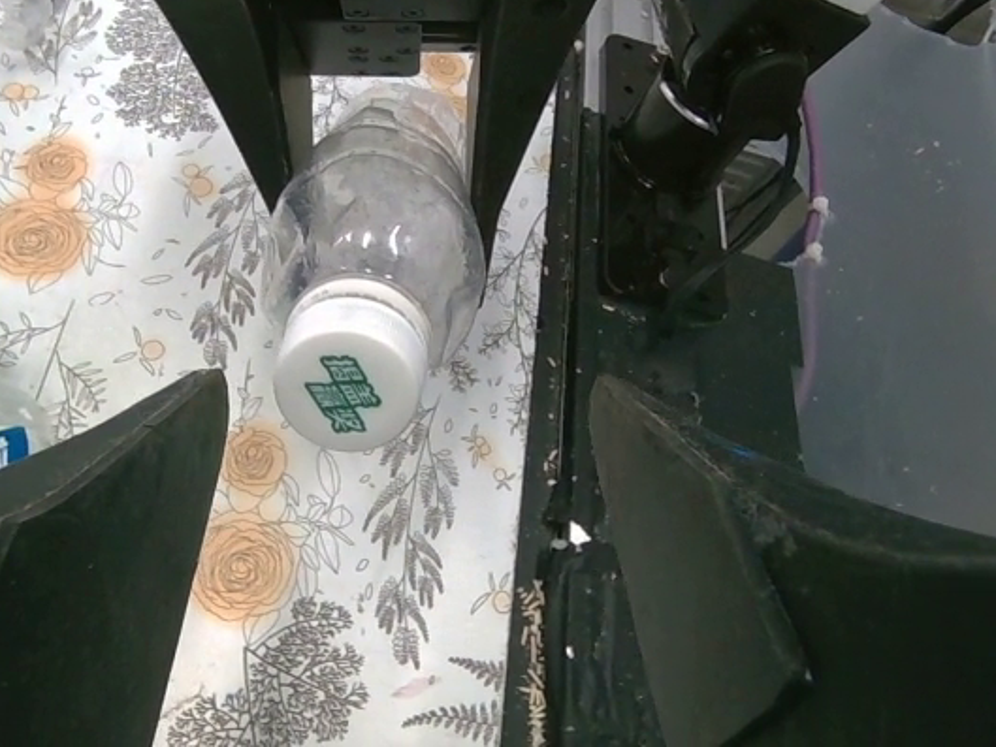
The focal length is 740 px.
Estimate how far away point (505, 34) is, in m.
0.170
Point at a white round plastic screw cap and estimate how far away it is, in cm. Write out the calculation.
Pixel: (349, 375)
Opposite edges: (346, 297), (355, 451)
Apparent span = sqrt((355 - 346)**2 + (451 - 297)**2) = 154 px
Actual span ~ 3.1 cm
Depth = focal length * actual span / apparent span = 740 * 3.1 / 154 = 14.9 cm
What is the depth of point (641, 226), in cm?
40.0
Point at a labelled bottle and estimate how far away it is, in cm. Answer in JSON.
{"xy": [375, 275], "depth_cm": 15.7}
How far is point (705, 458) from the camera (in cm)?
9.8
